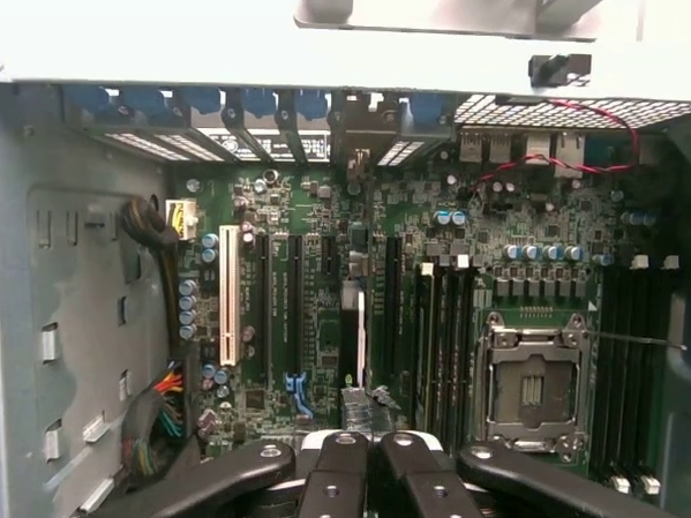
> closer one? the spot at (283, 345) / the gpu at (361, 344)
Should be the gpu at (361, 344).
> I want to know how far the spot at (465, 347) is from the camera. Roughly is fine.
It's roughly 12 inches from the lens.
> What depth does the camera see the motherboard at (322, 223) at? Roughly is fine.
The depth is 11 inches.
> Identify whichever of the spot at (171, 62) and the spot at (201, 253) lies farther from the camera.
The spot at (201, 253) sits farther back.
